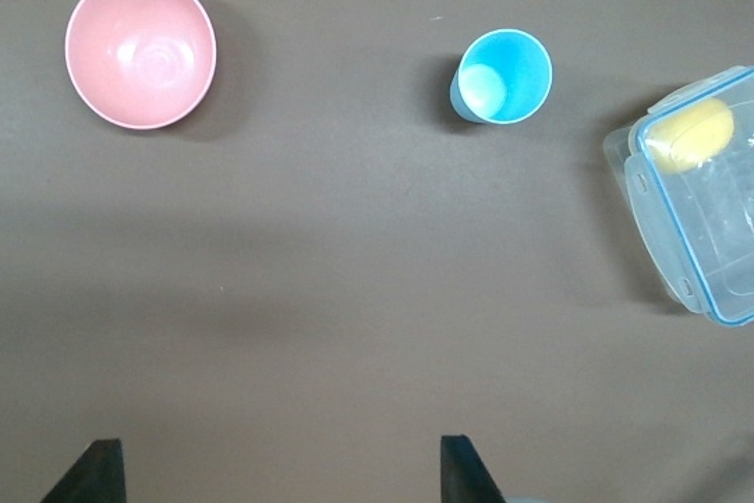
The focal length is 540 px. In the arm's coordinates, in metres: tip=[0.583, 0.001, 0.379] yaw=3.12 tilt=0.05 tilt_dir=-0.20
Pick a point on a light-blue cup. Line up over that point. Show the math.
Light-blue cup: pixel (501, 85)
Spot straight below the gripper: (322, 266)
Offset right in the image ≈ 0.170 m
Offset up in the image ≈ 0.173 m
Image right, in the arm's axes = (cos(yaw), sin(yaw)) = (cos(3.12), sin(3.12)) = (-1.000, 0.022)
Image up, in the arm's axes = (-sin(yaw), cos(yaw)) = (-0.022, -1.000)
Move = offset right × image right + offset up × image up = 0.170 × (-1.000, 0.022) + 0.173 × (-0.022, -1.000) = (-0.174, -0.169) m
Goal = tip + move = (0.583, 0.001) + (-0.174, -0.169) = (0.409, -0.168) m
Length of the move = √((-0.174)² + (-0.169)²) = 0.243 m
Already lined up (within 0.02 m)? 0.243 ≥ 0.02, so no
